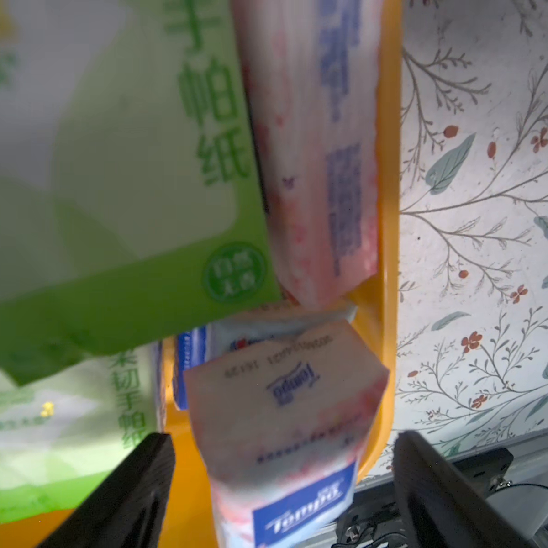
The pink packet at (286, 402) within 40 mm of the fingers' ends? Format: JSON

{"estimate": true}

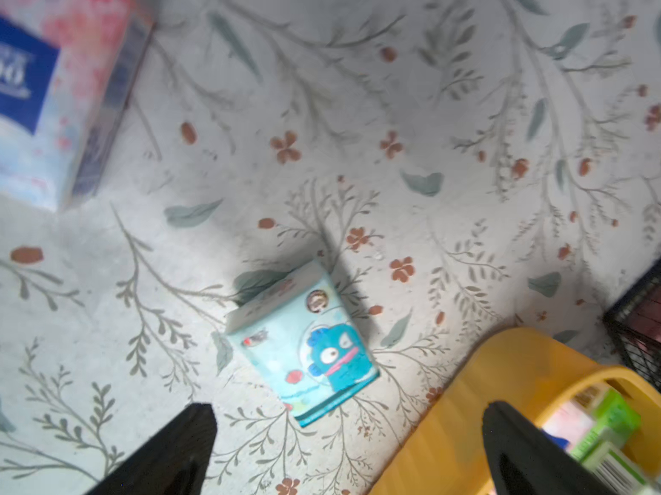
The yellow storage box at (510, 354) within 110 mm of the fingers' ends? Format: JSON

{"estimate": false}

